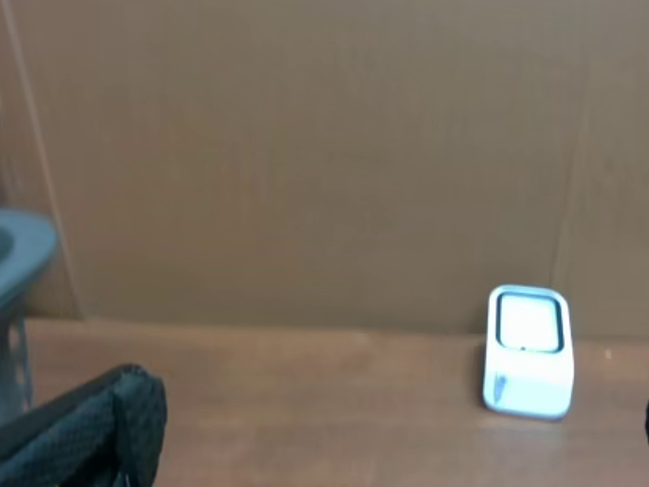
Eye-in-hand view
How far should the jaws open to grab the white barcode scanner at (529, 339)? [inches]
Probably around 3.5 inches.

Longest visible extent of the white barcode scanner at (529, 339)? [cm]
Approximately 14.0 centimetres.

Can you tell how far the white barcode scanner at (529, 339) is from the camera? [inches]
Estimated at 21.2 inches.

